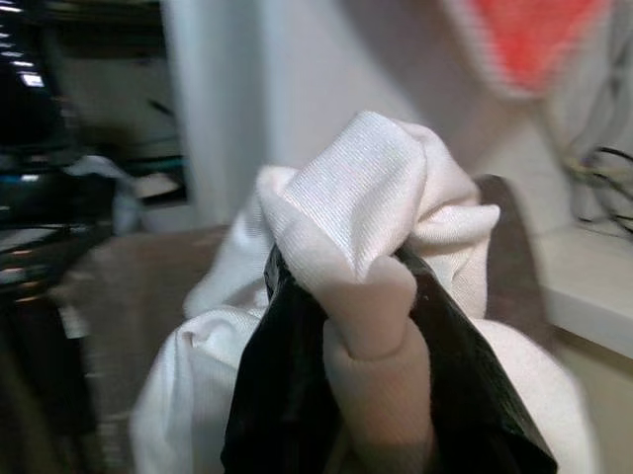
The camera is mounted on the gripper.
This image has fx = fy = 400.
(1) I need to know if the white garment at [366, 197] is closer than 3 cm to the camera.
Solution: no
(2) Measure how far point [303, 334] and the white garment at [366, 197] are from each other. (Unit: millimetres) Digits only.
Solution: 25
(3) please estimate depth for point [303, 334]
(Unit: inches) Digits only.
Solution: 2.4
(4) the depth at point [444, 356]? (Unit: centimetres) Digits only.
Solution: 6.1
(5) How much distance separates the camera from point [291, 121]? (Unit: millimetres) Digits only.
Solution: 257
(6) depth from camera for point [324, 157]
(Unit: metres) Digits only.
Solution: 0.079
